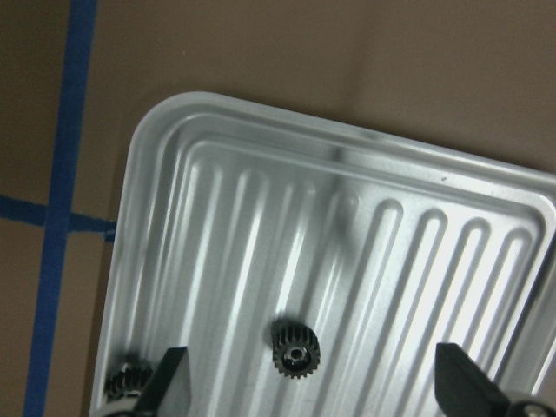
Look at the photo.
Query: At what distance from the camera does the spot at pixel (448, 393) appear (centimeters)? Digits only.
Result: 13.4
Query: Depth reading at the spot at pixel (285, 329) (centimeters)? Digits only.
Result: 18.5
Query: Range to the spot at pixel (257, 276) (centimeters)? Digits only.
Result: 18.2
